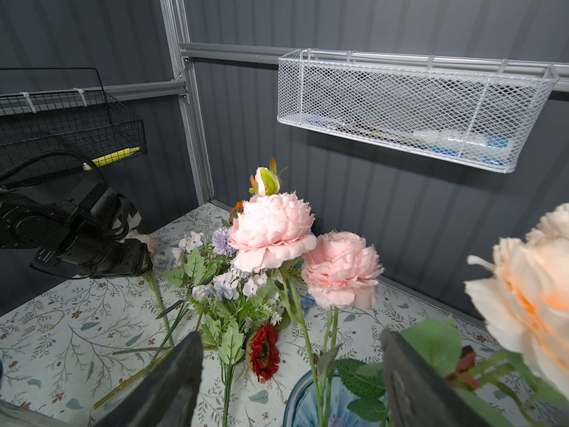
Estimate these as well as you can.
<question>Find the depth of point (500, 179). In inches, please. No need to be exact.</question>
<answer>16</answer>
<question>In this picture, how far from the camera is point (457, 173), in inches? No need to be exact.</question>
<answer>18</answer>
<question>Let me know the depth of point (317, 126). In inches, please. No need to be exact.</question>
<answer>17</answer>
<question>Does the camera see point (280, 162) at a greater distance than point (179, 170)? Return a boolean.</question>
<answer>false</answer>
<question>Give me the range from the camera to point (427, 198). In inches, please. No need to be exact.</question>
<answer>20</answer>
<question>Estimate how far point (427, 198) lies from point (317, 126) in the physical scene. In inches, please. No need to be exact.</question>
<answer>11</answer>
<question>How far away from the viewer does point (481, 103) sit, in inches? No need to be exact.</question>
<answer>11</answer>
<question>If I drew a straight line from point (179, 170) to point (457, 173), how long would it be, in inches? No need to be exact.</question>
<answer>32</answer>
